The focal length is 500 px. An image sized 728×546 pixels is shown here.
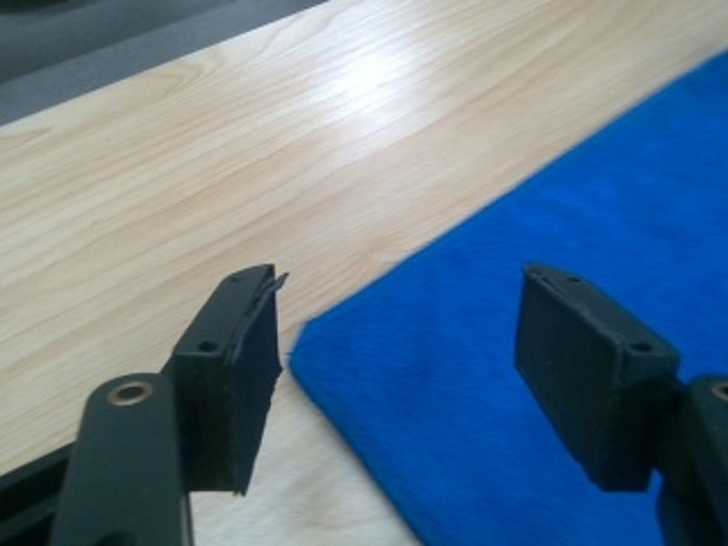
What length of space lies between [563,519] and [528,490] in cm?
1.1

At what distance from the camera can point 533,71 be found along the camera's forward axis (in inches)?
10.19

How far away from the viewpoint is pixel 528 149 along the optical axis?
22.6 centimetres

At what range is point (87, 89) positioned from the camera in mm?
1174

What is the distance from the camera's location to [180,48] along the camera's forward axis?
1267 millimetres

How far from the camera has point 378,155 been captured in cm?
22.3

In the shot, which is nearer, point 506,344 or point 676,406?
point 676,406

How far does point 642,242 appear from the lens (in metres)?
0.195

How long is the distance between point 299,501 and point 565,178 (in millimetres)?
166

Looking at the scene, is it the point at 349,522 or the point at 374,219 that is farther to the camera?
the point at 374,219

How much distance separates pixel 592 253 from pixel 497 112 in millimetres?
88

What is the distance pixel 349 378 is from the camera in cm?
16.4

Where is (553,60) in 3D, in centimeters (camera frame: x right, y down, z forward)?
(10.0, -11.3, 26.4)

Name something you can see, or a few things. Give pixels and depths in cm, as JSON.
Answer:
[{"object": "blue cloth", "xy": [635, 205], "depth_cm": 20.6}]

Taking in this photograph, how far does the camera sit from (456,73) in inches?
10.13

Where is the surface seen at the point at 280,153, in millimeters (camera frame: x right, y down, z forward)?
(-38, -55, 224)

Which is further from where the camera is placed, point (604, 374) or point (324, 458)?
point (324, 458)

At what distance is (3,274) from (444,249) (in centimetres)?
17.2
